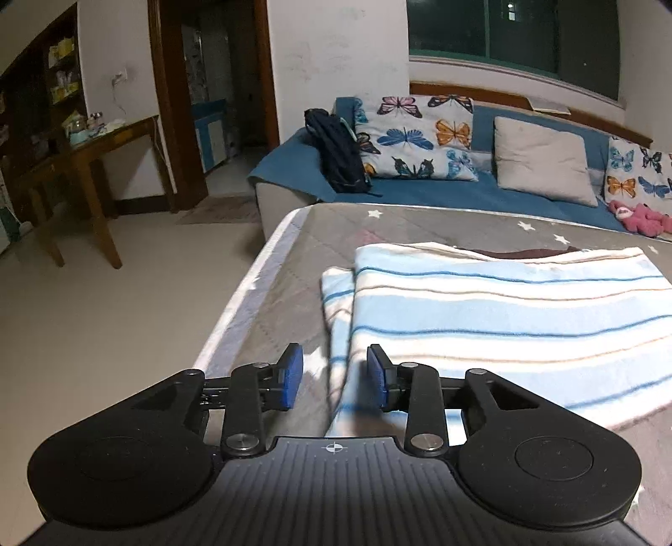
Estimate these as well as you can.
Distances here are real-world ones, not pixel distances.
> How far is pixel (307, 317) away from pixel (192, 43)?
399 cm
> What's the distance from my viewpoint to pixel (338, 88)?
159 cm
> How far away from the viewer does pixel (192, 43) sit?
262 cm
